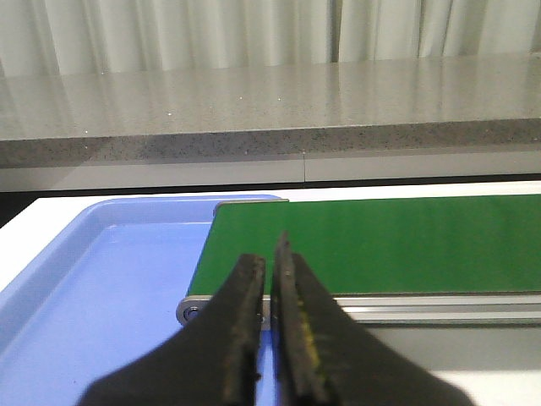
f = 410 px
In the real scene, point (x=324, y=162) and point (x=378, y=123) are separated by 9.4 cm, point to point.
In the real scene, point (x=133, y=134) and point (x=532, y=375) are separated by 53.4 cm, point to point.
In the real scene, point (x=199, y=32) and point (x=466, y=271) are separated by 98.1 cm, point to point.
